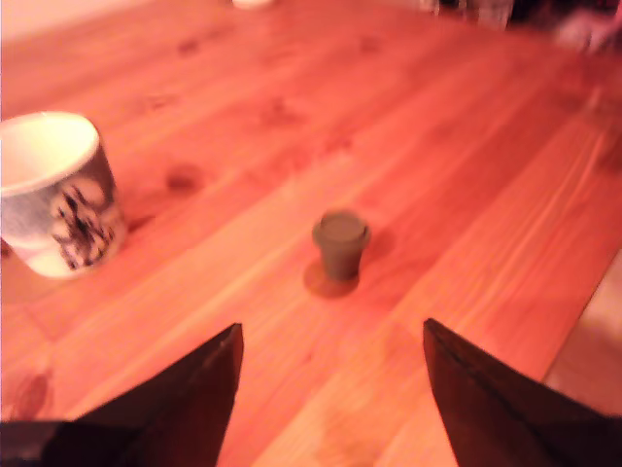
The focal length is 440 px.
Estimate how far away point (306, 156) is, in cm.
38.7
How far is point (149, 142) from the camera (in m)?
0.409
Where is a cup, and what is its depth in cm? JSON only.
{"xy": [53, 195], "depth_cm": 25.0}
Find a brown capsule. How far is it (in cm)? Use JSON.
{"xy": [340, 243], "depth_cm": 25.6}
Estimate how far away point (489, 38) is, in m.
0.551
